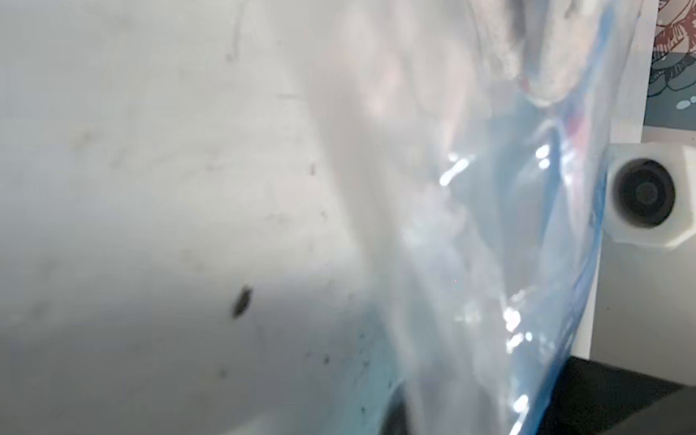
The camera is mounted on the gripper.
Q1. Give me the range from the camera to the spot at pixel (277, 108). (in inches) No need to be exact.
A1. 3

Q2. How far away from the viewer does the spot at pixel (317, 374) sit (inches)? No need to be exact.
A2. 4

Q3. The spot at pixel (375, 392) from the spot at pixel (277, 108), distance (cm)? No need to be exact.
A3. 7

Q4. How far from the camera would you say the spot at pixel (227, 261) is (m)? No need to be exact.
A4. 0.08

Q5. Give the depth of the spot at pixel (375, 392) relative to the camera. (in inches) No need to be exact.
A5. 5

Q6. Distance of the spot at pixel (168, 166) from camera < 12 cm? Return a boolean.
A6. true

